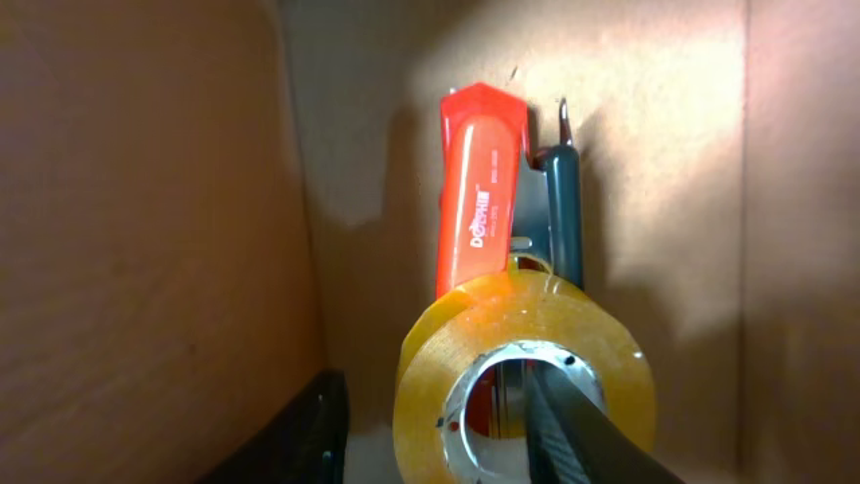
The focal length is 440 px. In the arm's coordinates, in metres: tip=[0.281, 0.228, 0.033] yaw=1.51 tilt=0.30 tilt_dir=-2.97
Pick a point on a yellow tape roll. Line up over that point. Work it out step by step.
Yellow tape roll: at (515, 307)
Spot straight below the gripper: (425, 400)
Gap right in the image ~ 0.018 m
Gap up in the image ~ 0.024 m
Image right, in the arm's axes = (cos(yaw), sin(yaw)) = (cos(1.51), sin(1.51)) = (0.061, 0.998)
Image up, in the arm's axes = (-sin(yaw), cos(yaw)) = (-0.998, 0.061)
Move = gap right * image right + gap up * image up = 0.018 * (0.061, 0.998) + 0.024 * (-0.998, 0.061) = (-0.023, 0.019) m
New position = tip + move = (0.281, 0.228) + (-0.023, 0.019) = (0.258, 0.247) m
Distance to move = sqrt((-0.023)**2 + 0.019**2) = 0.030 m
Lined up to begin with (within 0.02 m)? 0.030 >= 0.02, so no
